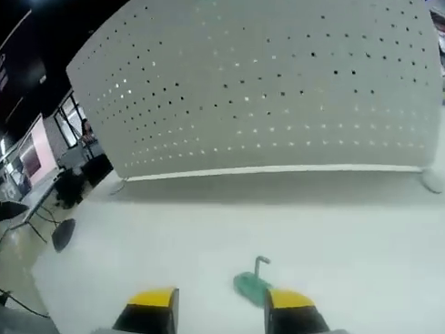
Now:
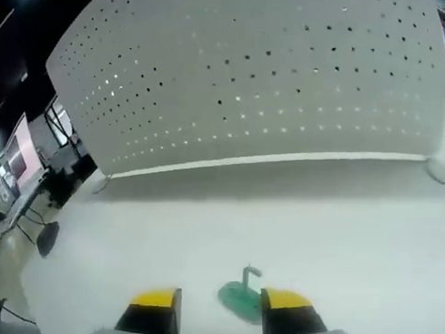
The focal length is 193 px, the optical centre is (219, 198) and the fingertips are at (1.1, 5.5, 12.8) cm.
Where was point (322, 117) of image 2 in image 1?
[325, 133]
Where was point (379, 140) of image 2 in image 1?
[376, 153]
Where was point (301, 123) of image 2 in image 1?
[307, 138]
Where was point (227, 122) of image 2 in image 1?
[238, 134]
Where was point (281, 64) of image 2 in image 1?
[289, 84]
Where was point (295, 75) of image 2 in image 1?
[302, 95]
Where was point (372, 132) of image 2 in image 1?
[370, 146]
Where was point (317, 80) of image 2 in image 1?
[320, 99]
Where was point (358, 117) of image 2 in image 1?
[357, 133]
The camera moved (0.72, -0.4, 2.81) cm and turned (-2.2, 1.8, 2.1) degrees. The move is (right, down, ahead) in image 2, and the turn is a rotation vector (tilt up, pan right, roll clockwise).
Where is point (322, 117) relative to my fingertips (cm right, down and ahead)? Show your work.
Same point in image 1: (325, 133)
Lens distortion: too large to triangulate
Depth by eye ≈ 20.1 cm
Right of the camera ≈ 13.0 cm
Down from the camera ≈ -10.2 cm
From the fingertips = (right, down, depth) - fingertips = (13.0, -10.2, 20.1) - (1.1, 5.5, 12.8) = (11.9, -15.7, 7.3) cm
Would closing now pinch that exact spot? no
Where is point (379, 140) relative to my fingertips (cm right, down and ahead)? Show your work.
Same point in image 1: (376, 153)
Lens distortion: too large to triangulate
Depth by eye ≈ 18.5 cm
Right of the camera ≈ 21.7 cm
Down from the camera ≈ -7.9 cm
From the fingertips = (right, down, depth) - fingertips = (21.7, -7.9, 18.5) - (1.1, 5.5, 12.8) = (20.6, -13.4, 5.7) cm
Would closing now pinch that exact spot? no
